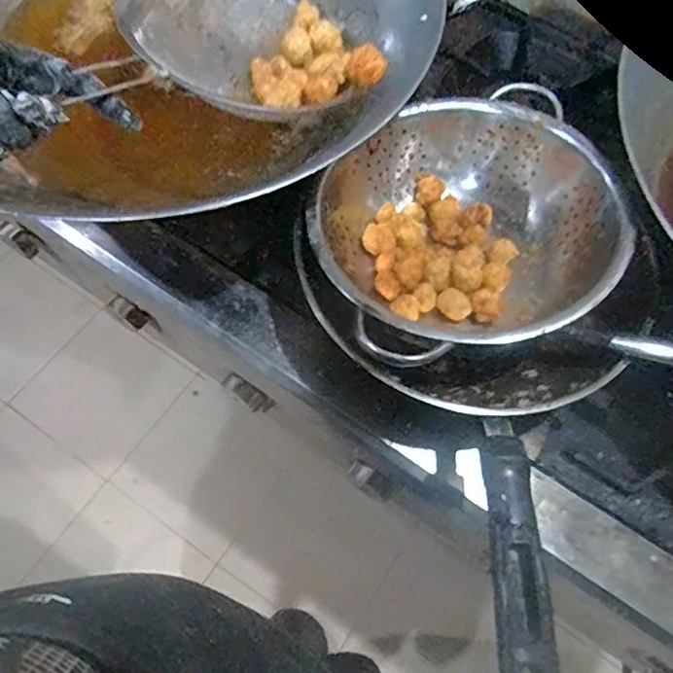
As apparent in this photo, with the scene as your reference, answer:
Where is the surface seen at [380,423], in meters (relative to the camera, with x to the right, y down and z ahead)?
(0.041, 0.081, 0.524)

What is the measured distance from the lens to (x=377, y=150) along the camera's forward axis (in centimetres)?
55.7

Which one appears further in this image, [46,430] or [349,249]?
[46,430]

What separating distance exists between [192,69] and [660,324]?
1.547 ft

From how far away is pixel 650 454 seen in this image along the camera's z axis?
51.3 cm

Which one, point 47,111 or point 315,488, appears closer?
point 47,111

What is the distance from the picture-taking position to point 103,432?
1291 mm

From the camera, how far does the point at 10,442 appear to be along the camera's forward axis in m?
1.269

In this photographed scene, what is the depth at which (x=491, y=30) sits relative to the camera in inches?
28.87

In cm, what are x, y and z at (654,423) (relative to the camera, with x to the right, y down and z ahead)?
(29.4, 8.1, 52.1)

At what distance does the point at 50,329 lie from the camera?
4.491ft

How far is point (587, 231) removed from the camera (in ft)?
1.664

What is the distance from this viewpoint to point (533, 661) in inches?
13.45

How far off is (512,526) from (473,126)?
385 millimetres

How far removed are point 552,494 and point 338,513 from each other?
760mm

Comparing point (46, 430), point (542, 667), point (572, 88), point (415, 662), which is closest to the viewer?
point (542, 667)

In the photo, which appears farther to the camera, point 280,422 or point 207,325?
point 280,422

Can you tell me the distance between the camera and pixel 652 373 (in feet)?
1.738

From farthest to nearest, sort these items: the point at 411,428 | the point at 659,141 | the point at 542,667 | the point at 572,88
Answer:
the point at 572,88 → the point at 659,141 → the point at 411,428 → the point at 542,667

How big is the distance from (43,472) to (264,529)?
510 mm

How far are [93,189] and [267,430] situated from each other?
29.88 inches

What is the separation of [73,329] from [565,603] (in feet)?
4.118

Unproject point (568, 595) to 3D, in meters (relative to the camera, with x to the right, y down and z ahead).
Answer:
(0.462, 0.516, 1.121)
